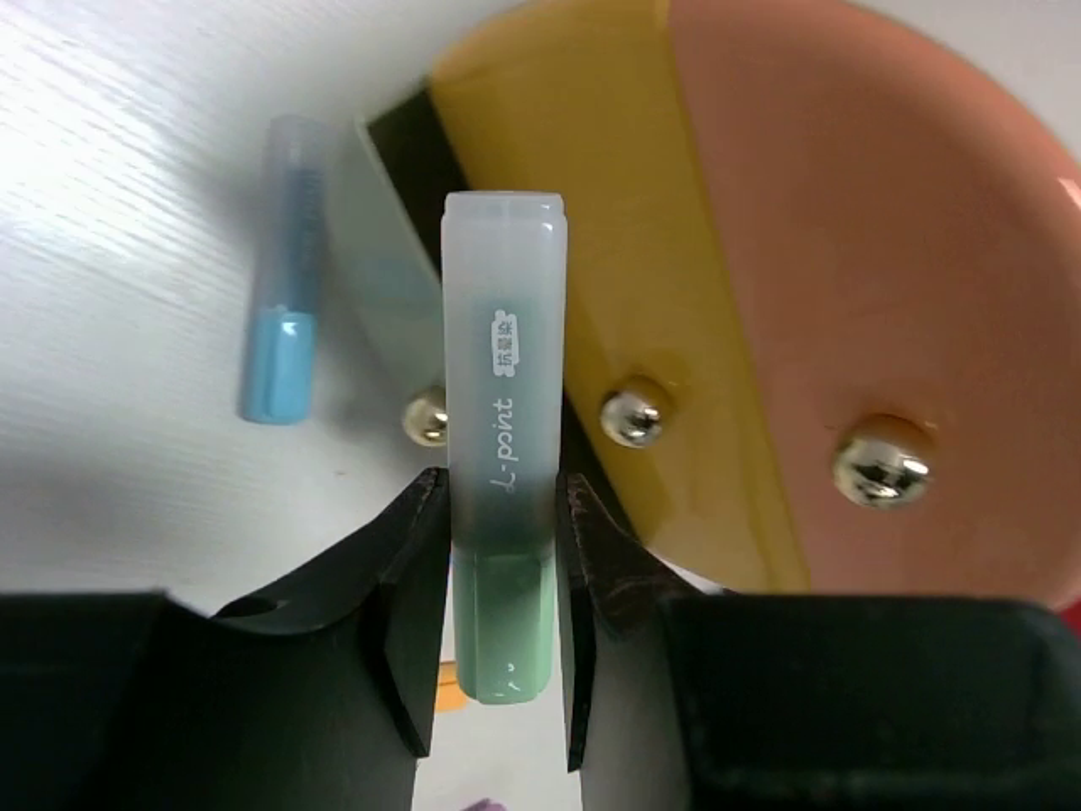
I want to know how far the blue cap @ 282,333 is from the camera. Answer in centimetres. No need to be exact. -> 25 centimetres
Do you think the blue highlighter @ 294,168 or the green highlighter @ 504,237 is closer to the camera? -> The green highlighter
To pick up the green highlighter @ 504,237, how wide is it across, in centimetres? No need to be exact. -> 2 centimetres
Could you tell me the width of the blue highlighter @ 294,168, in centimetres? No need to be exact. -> 2 centimetres
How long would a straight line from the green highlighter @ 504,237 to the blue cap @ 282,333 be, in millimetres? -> 168 millimetres
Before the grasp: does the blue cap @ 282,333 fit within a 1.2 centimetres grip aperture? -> Nope
